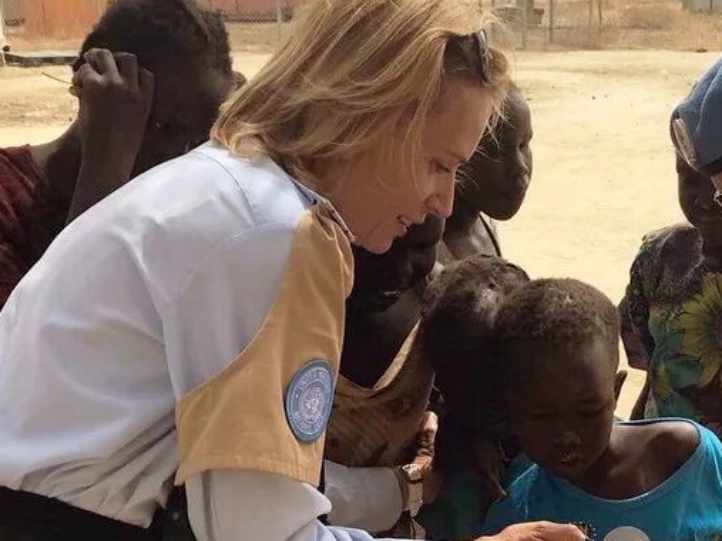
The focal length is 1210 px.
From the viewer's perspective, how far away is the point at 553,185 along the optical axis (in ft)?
37.8

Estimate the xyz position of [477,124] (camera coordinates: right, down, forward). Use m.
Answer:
(0.18, -0.22, 1.83)

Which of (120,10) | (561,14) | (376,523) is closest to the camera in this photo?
(376,523)

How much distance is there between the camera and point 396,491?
7.45 ft

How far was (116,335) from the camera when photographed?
1598 mm

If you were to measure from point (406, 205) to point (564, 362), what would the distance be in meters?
0.76

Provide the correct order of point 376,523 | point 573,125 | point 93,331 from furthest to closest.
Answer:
point 573,125, point 376,523, point 93,331

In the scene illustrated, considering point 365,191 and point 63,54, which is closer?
point 365,191

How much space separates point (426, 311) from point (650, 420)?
531mm

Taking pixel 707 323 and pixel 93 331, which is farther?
pixel 707 323

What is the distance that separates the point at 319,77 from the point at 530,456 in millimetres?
1068

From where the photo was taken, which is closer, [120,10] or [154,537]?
[154,537]

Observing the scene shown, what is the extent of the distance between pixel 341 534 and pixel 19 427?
0.44 meters

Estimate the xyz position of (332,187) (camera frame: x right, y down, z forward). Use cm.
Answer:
(-4, -12, 173)

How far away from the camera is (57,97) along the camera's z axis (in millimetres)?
19393

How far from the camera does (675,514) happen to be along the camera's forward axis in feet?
7.88

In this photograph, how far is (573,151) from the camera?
44.8 ft

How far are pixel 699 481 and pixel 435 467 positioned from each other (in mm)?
553

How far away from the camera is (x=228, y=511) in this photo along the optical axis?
1.56 metres

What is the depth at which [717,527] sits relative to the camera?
2419mm

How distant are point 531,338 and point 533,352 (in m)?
0.03

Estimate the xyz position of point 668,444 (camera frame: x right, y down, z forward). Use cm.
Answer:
(64, 37, 247)

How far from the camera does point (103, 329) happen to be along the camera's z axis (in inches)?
63.0
